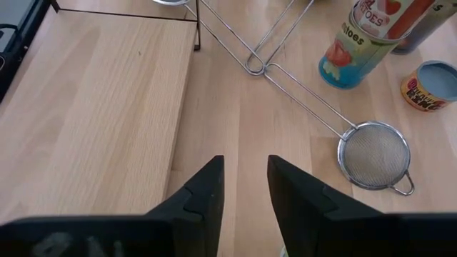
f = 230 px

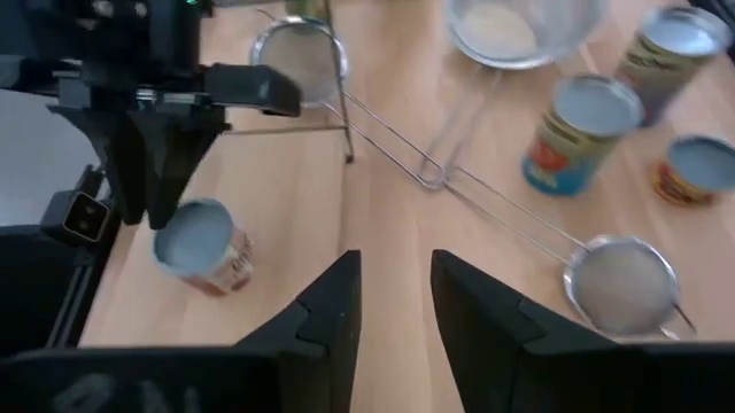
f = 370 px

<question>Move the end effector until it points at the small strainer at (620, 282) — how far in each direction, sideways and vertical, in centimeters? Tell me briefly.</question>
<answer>Roughly 19.4 centimeters right and 10.7 centimeters down.</answer>
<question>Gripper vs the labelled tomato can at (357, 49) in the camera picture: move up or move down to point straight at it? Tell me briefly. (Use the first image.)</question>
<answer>Direction: up.</answer>
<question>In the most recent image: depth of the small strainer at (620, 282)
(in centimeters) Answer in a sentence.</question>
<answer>It's 29.8 centimeters away.</answer>
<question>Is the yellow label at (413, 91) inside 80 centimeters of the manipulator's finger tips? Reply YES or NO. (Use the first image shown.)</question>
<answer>YES</answer>
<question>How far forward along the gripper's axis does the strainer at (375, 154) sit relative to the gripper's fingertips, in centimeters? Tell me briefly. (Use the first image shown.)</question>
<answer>14.7 centimeters more.</answer>
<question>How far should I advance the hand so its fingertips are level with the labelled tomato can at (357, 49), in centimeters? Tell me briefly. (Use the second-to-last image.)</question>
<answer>19.6 centimeters.</answer>
